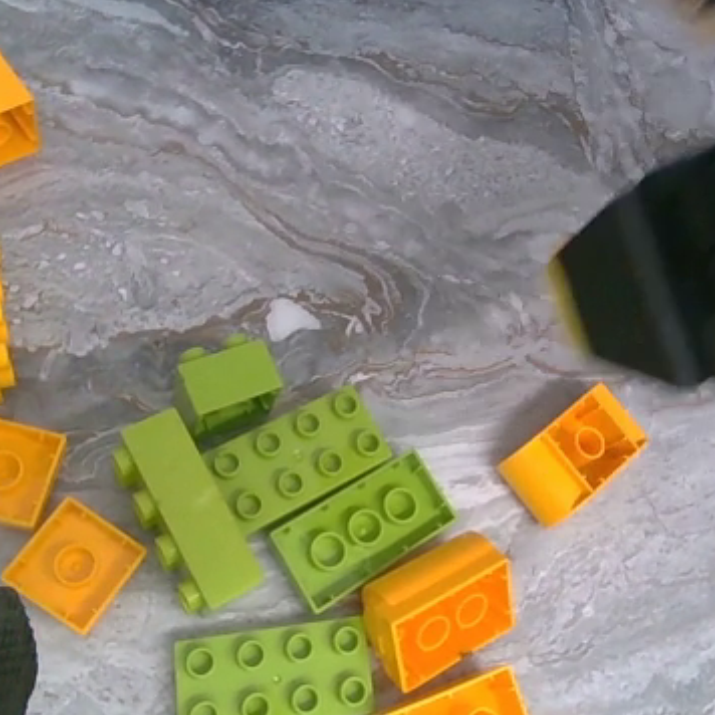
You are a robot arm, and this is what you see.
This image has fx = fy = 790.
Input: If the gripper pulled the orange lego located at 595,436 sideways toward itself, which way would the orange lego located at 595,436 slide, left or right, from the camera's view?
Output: Left.
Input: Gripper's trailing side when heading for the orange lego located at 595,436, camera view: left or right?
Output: Left.
